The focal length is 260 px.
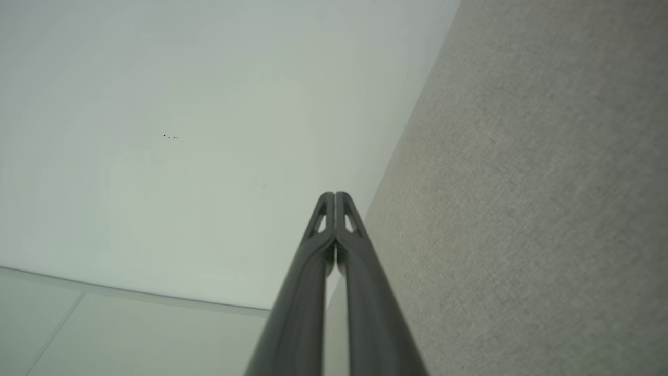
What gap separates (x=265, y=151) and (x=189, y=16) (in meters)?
0.324

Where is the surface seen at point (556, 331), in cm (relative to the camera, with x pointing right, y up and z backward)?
(12.5, -8.2, -13.4)

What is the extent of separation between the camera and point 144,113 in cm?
62.1

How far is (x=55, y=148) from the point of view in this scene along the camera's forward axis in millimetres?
645

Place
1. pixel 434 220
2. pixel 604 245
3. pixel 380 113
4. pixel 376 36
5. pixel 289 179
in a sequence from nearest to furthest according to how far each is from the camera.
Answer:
pixel 604 245 < pixel 434 220 < pixel 376 36 < pixel 380 113 < pixel 289 179

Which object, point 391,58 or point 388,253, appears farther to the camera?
point 391,58

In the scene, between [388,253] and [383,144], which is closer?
[388,253]

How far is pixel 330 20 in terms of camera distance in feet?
1.658

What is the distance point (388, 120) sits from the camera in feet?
2.006

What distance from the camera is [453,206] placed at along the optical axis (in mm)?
237

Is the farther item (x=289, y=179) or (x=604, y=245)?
(x=289, y=179)

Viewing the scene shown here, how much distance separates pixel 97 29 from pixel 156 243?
647 mm

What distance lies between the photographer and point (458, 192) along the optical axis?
23.5 centimetres

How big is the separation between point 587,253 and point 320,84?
53.9cm

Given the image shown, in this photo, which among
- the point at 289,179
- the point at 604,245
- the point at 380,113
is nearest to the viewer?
the point at 604,245

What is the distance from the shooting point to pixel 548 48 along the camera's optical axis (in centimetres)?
17.2

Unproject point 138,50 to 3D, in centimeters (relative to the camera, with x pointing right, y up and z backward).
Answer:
(-42.5, 29.2, -54.5)

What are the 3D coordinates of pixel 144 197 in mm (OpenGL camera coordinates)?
(-568, -41, -761)

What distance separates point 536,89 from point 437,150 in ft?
0.391

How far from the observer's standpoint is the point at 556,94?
6.32 inches

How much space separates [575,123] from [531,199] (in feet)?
0.169

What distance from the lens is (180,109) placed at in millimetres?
615
